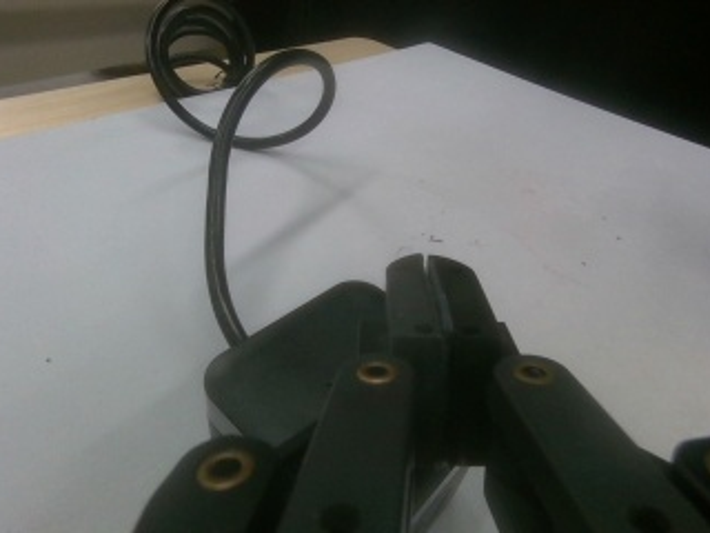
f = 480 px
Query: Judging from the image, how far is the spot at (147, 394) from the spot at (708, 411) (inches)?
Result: ~9.0 inches
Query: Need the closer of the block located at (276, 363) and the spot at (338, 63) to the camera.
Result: That would be the block located at (276, 363).
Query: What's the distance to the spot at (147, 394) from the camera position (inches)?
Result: Somewhere near 6.9 inches.
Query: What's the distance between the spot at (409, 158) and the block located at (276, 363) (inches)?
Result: They're about 9.6 inches apart.
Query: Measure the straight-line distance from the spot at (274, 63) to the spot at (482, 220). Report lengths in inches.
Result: About 5.9 inches, straight-line.
